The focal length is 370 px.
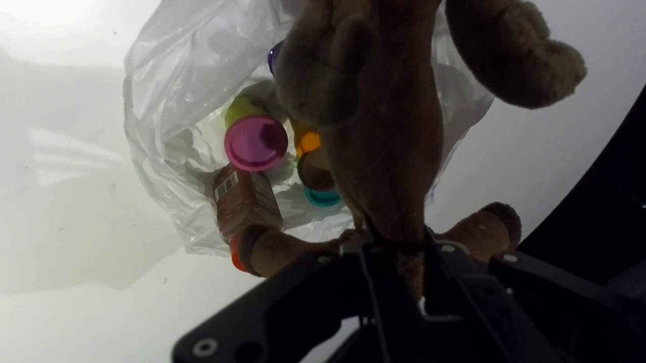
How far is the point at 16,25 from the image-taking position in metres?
0.243

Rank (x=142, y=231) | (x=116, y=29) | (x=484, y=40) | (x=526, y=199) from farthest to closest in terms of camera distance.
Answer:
(x=526, y=199) > (x=142, y=231) > (x=116, y=29) > (x=484, y=40)

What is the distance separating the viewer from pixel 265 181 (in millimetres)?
365

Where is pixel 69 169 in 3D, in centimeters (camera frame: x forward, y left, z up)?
(31.4, 21.6, 1.2)

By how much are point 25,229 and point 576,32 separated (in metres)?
0.592

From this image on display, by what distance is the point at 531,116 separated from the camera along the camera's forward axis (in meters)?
0.475

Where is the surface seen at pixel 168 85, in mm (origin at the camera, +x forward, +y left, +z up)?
(264, 111, 70)

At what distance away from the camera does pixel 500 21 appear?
4.75 inches

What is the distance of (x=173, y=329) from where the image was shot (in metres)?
0.499

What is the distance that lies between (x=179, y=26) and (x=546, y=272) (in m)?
0.237

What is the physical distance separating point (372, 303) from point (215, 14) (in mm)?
230

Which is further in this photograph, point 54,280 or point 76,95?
point 54,280

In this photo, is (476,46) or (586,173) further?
(586,173)

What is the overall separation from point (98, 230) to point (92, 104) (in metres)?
0.136

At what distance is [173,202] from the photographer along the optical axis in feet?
1.066

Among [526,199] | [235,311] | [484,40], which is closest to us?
[235,311]

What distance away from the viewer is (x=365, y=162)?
137 mm

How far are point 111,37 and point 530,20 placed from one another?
0.268m

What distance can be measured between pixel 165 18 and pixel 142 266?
0.284 metres

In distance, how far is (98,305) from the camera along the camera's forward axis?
425mm

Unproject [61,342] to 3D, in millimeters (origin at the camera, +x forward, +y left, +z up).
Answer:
(442, 314, -190)

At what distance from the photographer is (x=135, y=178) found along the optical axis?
34.0 centimetres
